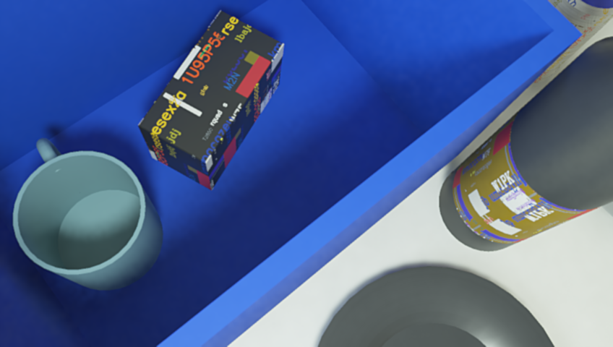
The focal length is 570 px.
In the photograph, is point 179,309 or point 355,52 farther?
point 355,52

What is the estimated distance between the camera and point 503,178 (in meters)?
0.409

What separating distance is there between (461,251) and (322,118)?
18.2 cm

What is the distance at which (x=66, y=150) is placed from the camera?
517 millimetres

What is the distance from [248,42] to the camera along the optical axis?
48.3 centimetres

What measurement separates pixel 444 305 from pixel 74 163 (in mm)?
331

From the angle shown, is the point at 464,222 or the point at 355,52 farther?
the point at 355,52

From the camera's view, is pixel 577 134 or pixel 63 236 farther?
pixel 63 236

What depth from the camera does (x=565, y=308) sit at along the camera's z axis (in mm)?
521

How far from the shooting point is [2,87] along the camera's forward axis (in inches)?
16.53

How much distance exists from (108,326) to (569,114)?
0.385 m

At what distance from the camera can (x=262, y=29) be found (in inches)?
22.72

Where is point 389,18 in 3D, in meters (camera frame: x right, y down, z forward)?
(0.071, -0.132, 0.483)

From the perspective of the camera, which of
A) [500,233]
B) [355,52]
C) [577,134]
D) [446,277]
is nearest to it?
[577,134]

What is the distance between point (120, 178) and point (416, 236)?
26.9 centimetres

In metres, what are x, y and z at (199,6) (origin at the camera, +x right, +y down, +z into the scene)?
(-0.097, -0.150, 0.510)

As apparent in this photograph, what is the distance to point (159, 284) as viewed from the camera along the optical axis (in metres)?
0.488

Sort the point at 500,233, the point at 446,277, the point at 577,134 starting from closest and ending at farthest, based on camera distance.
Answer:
the point at 577,134
the point at 500,233
the point at 446,277

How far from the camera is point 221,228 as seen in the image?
0.509m

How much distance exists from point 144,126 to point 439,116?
0.258 m

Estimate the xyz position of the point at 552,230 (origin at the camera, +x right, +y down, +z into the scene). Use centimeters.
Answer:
(23.6, 5.4, 54.4)

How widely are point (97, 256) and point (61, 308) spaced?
50mm

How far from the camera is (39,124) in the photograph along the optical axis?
489 mm
